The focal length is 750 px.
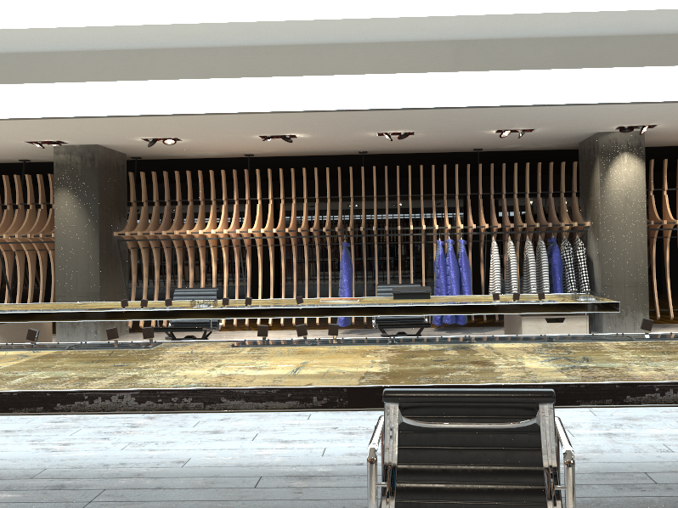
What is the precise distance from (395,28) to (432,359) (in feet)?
8.87

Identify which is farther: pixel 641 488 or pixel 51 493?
pixel 51 493

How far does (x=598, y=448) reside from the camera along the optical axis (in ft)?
14.9

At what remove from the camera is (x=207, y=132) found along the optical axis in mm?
9817

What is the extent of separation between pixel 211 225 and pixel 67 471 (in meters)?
7.52

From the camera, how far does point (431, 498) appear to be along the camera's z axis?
217cm

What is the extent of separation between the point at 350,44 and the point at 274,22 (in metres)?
0.73

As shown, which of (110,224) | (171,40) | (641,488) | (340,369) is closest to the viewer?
(340,369)

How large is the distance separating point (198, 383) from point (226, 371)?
0.28m

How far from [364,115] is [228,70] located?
10.8 feet

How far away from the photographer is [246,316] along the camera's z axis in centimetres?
670

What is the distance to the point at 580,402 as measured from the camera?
2697 mm

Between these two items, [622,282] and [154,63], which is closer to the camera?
[154,63]

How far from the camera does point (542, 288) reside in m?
10.7

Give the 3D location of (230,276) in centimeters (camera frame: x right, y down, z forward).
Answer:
(-268, 55, 1886)

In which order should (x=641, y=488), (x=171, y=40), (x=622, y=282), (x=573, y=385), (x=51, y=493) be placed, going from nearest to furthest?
(x=573, y=385) < (x=641, y=488) < (x=51, y=493) < (x=171, y=40) < (x=622, y=282)

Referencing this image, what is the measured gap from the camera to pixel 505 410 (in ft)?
6.90

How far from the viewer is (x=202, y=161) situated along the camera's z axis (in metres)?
14.1

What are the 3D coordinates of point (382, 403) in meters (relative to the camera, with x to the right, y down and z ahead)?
(0.16, 0.54, 2.75)

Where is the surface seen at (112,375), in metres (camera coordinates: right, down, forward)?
(-0.94, 0.51, 3.20)

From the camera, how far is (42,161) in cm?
1270

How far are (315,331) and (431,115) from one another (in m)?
4.08

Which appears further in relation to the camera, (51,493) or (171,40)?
(171,40)
